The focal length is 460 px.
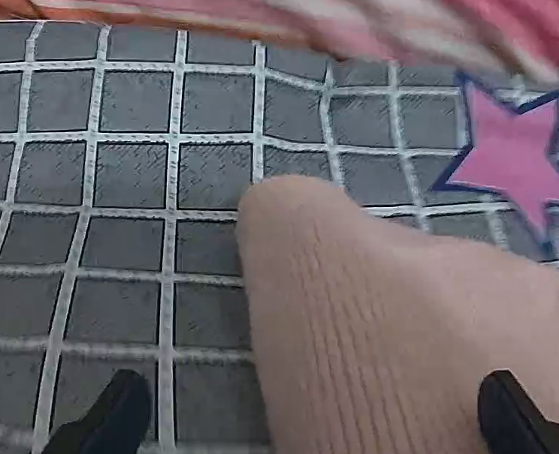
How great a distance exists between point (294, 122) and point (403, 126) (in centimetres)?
6.5

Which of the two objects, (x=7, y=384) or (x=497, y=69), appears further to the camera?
(x=497, y=69)

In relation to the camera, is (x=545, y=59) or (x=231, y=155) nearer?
(x=231, y=155)

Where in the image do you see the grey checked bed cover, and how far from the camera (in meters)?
(20, 256), 0.186 meters

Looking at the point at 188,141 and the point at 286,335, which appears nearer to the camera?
the point at 286,335

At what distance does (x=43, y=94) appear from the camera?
21.6 cm

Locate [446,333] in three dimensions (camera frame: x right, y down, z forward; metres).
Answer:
(0.050, 0.032, 0.129)

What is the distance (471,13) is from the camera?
9.93 inches

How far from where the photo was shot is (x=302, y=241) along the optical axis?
0.16 meters

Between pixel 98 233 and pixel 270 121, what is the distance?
10.6 cm

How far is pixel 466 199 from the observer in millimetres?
242

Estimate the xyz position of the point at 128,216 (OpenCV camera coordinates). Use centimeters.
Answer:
(-7.3, -0.6, 21.4)

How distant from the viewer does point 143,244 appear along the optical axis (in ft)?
0.67

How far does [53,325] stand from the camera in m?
0.16

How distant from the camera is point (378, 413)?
4.23 inches

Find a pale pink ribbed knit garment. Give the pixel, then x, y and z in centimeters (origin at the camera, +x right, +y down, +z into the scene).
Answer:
[418, 376], at (3.7, 4.0, 11.4)

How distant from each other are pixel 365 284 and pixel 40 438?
0.12 meters

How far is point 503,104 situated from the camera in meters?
0.26
